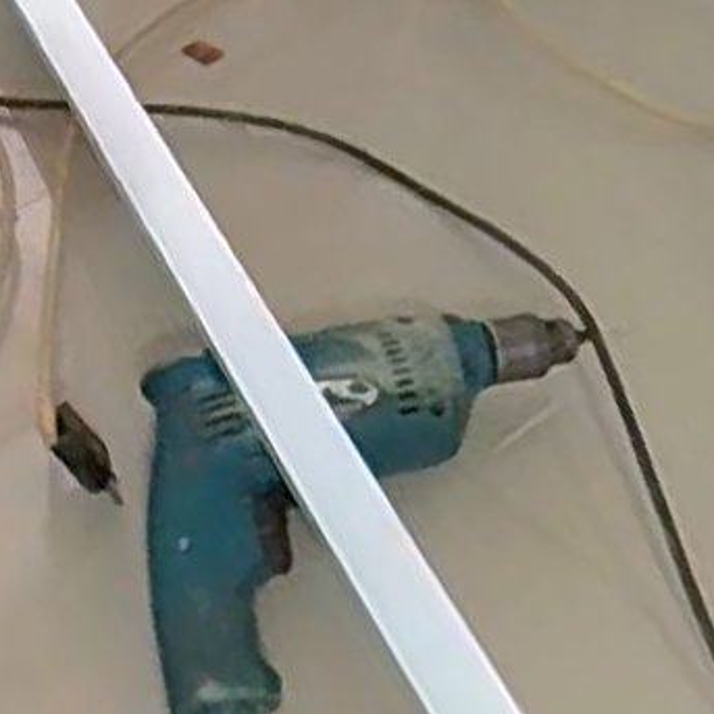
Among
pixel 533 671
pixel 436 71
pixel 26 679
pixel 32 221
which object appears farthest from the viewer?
pixel 436 71

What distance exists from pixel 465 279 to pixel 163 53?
24.3 centimetres

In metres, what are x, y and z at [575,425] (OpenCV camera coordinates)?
(0.110, 0.034, 0.729)

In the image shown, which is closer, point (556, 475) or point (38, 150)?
point (556, 475)

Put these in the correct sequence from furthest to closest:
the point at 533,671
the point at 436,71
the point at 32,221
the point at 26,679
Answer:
the point at 436,71 > the point at 32,221 > the point at 533,671 > the point at 26,679

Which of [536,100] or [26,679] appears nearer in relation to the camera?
[26,679]

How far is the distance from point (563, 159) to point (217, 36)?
237 mm

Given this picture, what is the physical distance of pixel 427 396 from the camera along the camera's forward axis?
665 mm

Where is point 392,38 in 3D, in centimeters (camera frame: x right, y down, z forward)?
(2.4, -21.2, 93.6)

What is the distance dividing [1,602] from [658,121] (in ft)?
1.738

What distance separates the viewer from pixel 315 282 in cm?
80.8

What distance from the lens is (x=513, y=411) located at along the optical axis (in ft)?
2.405

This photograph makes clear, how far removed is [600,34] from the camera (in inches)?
37.70

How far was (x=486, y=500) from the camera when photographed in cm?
72.4

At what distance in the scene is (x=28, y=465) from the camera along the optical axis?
0.679 m

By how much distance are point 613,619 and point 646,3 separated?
457 millimetres

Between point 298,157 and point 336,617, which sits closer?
point 336,617

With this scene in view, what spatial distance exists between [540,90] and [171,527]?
43.7 cm

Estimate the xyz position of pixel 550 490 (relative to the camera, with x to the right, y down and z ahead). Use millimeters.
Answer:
(96, 66, 723)

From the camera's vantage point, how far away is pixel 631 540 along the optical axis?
0.709 metres

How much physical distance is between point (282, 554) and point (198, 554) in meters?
0.040

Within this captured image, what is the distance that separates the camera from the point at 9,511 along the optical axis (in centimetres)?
66.6

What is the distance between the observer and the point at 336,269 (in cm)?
81.0
